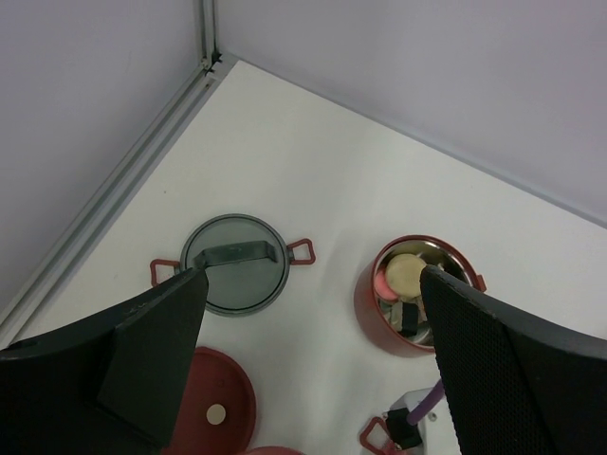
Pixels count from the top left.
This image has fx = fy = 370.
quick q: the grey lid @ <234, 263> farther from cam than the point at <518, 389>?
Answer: yep
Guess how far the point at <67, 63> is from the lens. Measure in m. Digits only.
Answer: 0.403
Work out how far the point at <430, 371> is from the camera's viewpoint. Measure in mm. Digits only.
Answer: 496
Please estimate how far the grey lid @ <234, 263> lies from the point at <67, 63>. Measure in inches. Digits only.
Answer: 11.7
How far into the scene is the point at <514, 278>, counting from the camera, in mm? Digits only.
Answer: 582
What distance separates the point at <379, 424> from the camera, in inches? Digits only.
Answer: 17.9
